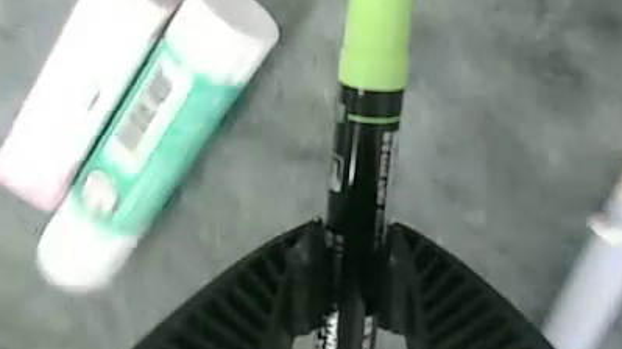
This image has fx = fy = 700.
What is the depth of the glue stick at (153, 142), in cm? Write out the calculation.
Physical size ≈ 2.0 cm
Endpoints: (114, 116), (189, 166)
Size in the image = sqrt((189 - 114)^2 + (166 - 116)^2) = 90 px
Depth = focal length * physical size / size in the image = 700 * 2.0 / 90 = 15.6 cm
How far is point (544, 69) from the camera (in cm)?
16.2
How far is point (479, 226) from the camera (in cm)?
18.2
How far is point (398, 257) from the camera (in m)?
0.120
